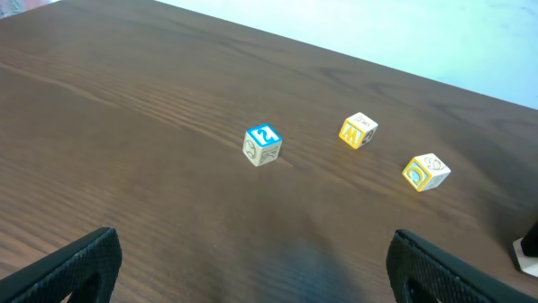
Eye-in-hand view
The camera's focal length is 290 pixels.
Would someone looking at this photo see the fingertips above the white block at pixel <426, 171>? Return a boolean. false
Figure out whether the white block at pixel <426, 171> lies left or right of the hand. right
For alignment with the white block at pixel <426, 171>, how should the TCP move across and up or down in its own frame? 7.4 inches to the right, 3.8 inches down
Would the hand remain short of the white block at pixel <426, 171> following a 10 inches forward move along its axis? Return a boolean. false
